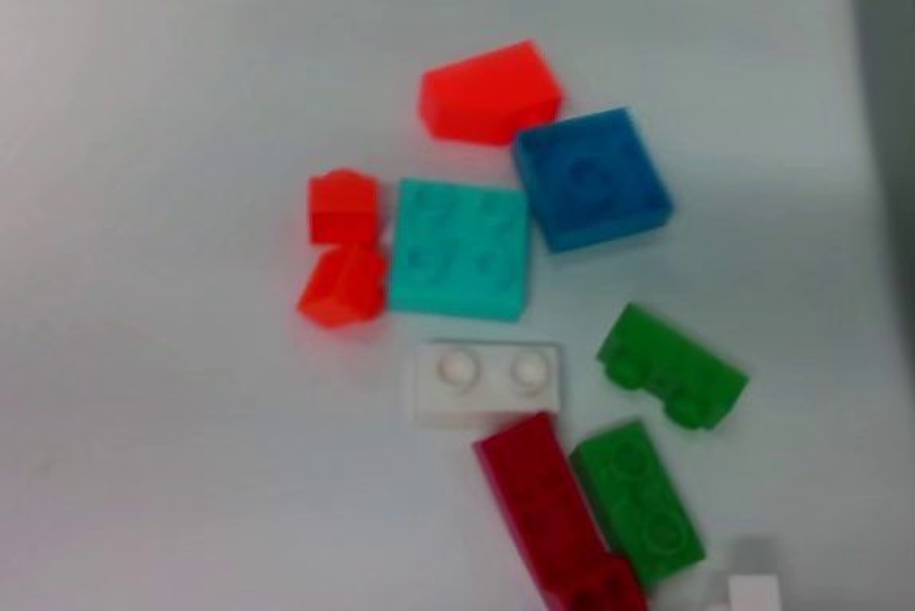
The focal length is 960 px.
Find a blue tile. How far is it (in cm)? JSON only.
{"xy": [593, 187], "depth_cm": 24.0}
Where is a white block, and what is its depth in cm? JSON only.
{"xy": [469, 383], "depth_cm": 21.0}
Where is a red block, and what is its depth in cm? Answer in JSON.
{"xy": [480, 99], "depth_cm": 24.1}
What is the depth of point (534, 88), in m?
0.24
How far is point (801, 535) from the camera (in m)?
0.22
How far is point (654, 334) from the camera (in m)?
0.22
